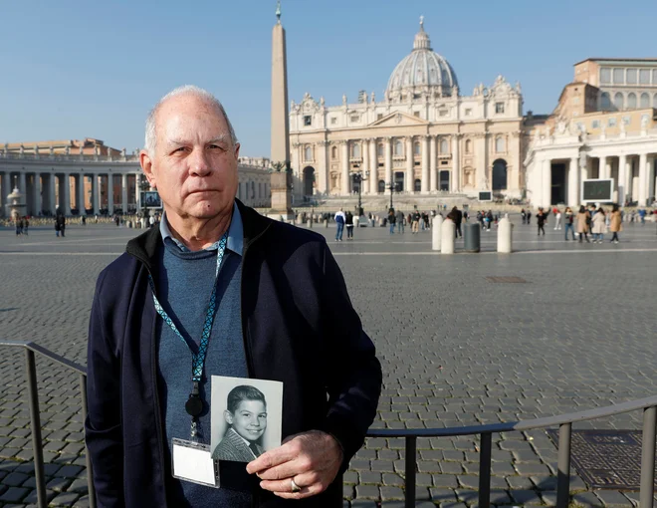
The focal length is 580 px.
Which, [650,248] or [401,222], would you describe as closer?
[650,248]

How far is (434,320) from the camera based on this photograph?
295 inches

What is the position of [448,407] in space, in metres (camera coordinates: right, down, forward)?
(0.89, 1.14, 4.35)

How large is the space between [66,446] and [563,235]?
25.1 metres

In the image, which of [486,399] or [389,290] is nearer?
[486,399]

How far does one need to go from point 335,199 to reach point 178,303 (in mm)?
77907

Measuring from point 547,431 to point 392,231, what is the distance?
1000 inches

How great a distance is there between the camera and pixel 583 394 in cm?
457

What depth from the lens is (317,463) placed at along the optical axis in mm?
1421

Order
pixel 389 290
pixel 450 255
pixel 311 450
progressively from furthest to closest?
pixel 450 255 → pixel 389 290 → pixel 311 450

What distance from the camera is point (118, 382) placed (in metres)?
1.68

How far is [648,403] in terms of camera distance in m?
1.67

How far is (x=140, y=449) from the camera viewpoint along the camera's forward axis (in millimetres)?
1567

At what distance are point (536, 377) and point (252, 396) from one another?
423 centimetres

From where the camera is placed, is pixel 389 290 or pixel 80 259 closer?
pixel 389 290

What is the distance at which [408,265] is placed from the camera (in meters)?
13.9

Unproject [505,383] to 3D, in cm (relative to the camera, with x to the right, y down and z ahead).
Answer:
(148, 109, 488)

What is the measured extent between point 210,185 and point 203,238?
17 cm

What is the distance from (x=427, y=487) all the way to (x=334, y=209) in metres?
64.3

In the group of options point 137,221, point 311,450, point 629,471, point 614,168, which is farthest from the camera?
point 614,168

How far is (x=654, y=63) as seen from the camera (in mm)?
68875

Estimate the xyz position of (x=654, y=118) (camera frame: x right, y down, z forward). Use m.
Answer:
(31.03, -12.93, 55.59)

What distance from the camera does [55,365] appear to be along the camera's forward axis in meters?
3.07
